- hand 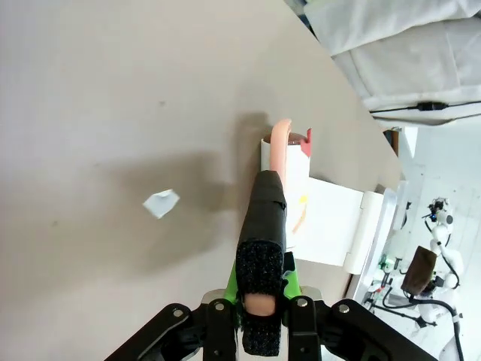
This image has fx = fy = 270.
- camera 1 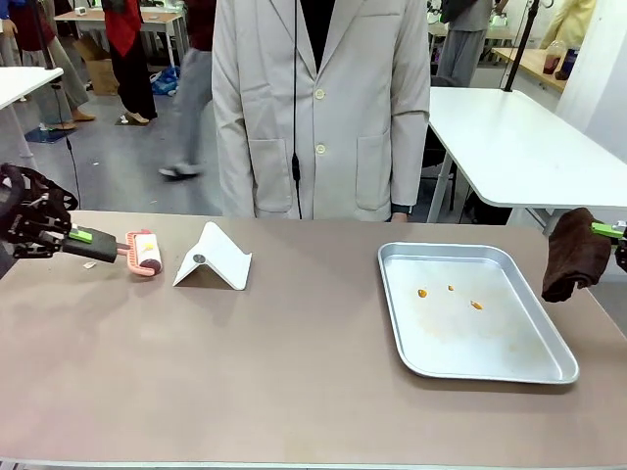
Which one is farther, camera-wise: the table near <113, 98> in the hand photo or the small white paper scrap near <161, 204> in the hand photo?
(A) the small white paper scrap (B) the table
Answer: (A)
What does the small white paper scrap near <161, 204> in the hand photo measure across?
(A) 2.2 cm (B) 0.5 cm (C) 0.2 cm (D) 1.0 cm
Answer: (A)
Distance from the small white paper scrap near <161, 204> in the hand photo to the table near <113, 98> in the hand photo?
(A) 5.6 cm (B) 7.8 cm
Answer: (B)
